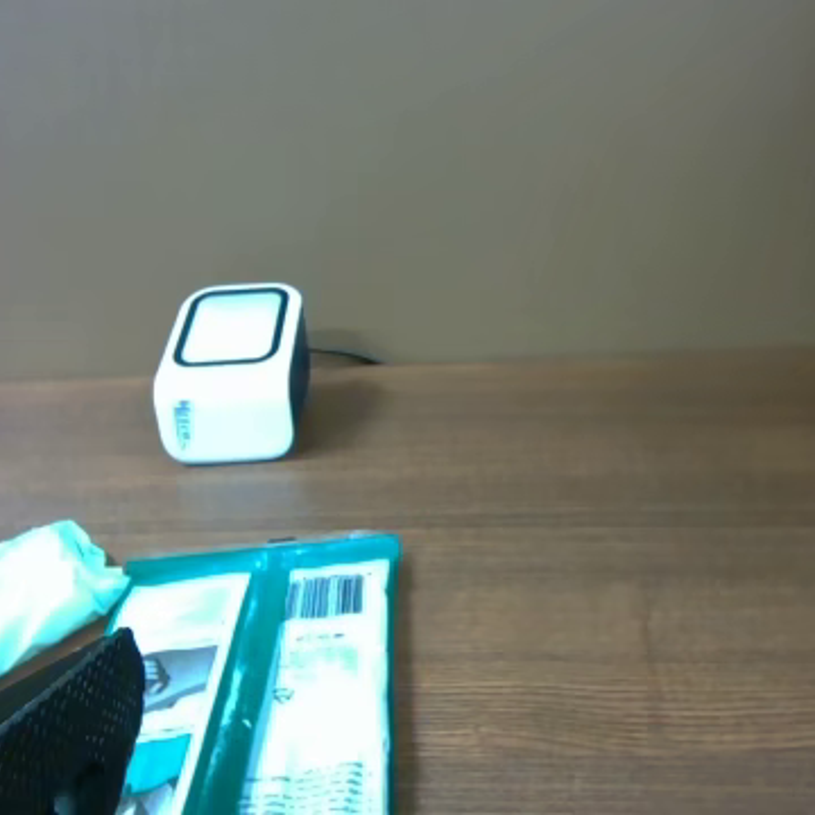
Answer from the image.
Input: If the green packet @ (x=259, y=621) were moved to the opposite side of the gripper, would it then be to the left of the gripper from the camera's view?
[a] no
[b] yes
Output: a
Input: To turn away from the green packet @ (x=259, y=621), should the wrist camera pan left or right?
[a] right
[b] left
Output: a
